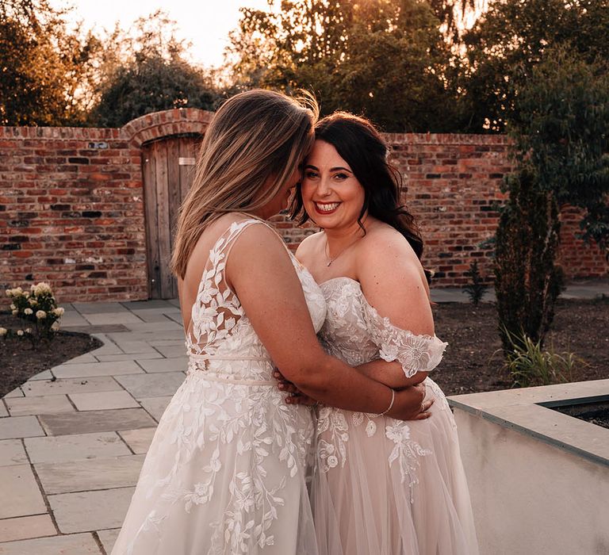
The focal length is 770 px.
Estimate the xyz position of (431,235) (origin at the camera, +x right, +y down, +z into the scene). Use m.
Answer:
(1.87, -0.61, 11.26)

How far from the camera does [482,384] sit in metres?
5.75

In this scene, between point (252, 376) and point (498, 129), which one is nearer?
point (252, 376)

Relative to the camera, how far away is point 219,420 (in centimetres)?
191

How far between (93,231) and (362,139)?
27.6ft

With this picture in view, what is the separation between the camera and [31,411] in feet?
17.0

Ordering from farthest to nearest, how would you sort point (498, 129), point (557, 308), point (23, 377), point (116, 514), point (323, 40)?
point (323, 40)
point (498, 129)
point (557, 308)
point (23, 377)
point (116, 514)

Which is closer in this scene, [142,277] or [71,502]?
[71,502]

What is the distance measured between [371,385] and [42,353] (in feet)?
19.2

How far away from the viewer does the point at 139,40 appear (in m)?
17.5

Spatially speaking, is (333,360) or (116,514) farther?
(116,514)

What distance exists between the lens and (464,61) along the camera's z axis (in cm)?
1612

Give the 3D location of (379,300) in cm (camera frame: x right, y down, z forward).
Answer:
(20, 6, 205)

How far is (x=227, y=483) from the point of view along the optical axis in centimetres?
187

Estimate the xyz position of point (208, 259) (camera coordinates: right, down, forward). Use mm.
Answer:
(-233, -43, 1857)

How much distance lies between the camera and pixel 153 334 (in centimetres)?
802

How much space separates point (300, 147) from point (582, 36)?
13.0 m

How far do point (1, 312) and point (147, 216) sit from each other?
2274 millimetres

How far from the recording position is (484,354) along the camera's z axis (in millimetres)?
6754

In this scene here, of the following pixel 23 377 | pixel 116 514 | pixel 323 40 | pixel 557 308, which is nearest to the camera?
pixel 116 514

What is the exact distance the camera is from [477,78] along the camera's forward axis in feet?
48.2

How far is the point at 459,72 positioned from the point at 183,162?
8.03m

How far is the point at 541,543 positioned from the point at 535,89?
777 cm
